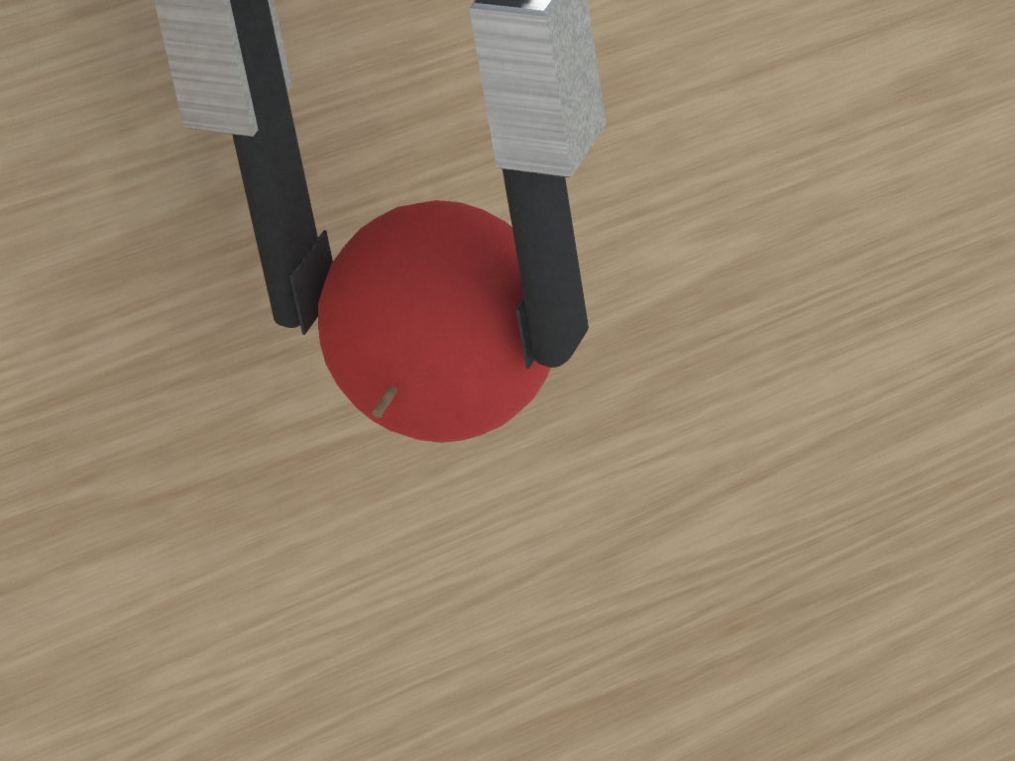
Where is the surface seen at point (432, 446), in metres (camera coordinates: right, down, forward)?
(-0.022, 0.019, 1.034)

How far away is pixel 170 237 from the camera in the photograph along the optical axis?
94.2cm

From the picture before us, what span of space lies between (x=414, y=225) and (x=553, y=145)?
6.9cm

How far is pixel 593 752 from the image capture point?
3.721 feet

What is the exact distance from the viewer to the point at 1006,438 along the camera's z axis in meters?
1.204

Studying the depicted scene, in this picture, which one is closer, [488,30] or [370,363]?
[488,30]

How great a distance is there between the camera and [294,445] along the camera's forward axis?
3.280 feet

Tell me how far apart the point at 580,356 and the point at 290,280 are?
0.540ft

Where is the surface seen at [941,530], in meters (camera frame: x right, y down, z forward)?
(0.148, 0.051, 1.201)

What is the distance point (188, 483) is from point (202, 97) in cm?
13.9

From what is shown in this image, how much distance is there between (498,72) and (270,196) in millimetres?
87

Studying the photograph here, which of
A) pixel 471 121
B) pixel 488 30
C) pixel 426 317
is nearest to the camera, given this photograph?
pixel 488 30

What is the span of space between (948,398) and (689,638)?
0.400ft

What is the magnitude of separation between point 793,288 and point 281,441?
7.64 inches

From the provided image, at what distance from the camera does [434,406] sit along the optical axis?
90.3 cm

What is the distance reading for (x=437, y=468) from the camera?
3.409 ft

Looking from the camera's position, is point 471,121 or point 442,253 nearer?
point 442,253

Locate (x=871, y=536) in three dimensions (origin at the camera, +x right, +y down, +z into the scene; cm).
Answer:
(12.2, 5.2, 117.9)

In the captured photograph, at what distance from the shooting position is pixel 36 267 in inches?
36.14

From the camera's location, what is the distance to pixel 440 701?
1080 mm

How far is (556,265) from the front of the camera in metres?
0.880

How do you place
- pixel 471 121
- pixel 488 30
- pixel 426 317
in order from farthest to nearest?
pixel 471 121 → pixel 426 317 → pixel 488 30
